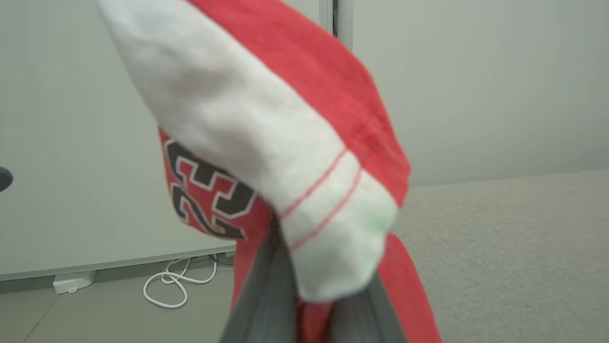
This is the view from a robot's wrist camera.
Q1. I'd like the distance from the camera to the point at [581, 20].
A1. 68.7 centimeters

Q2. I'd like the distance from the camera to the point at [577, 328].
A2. 23.1 centimeters

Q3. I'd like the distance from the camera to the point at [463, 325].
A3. 25.4 centimeters

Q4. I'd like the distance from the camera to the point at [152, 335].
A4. 67.6 centimeters

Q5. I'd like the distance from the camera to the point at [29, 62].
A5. 57.3 centimeters

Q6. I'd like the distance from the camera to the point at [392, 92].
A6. 71.4 centimeters

